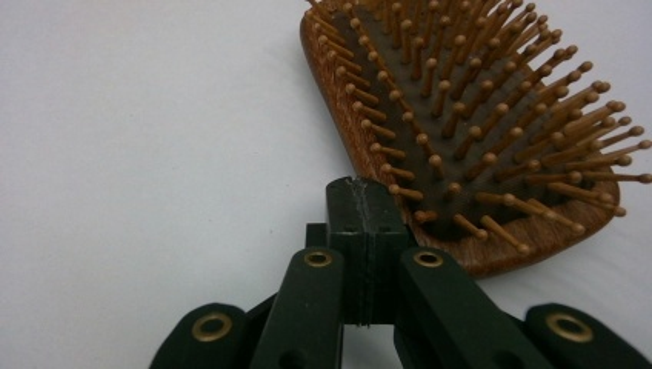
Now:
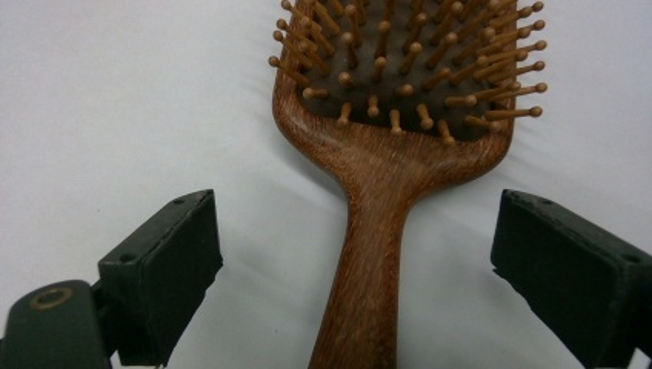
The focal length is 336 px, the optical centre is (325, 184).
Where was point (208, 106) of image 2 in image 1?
[246, 53]
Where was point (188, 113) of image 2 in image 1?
[228, 55]
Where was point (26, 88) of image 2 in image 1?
[98, 20]
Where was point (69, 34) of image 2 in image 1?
out of view
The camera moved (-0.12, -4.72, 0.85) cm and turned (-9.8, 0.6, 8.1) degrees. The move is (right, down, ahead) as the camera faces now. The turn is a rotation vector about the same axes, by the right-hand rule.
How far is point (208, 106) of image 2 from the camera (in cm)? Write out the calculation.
Match in image 1: (246, 53)
Lens distortion: small
With the camera's turn undone = (246, 53) rotated by (9.8, -0.6, -8.1) degrees = (212, -5)
Shift in y = -5 − 106 = -111 px
Pixels from centre = -5 − 184 = -189 px
Depth = (focal length × move down − pixels from centre × move ahead) ÷ shift = (336 × (-4.72) − (-189) × 0.85) ÷ (-111) = (-1585.92 − (-160.65)) ÷ (-111) = -1425.27 ÷ (-111) = 12.8 cm
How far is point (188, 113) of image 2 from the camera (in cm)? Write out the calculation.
Match in image 1: (228, 55)
Lens distortion: small
With the camera's turn undone = (228, 55) rotated by (9.8, -0.6, -8.1) degrees = (193, 1)
Shift in y = 1 − 113 = -112 px
Pixels from centre = 1 − 184 = -183 px
Depth = (focal length × move down − pixels from centre × move ahead) ÷ shift = (336 × (-4.72) − (-183) × 0.85) ÷ (-112) = (-1585.92 − (-155.55)) ÷ (-112) = -1430.37 ÷ (-112) = 12.8 cm
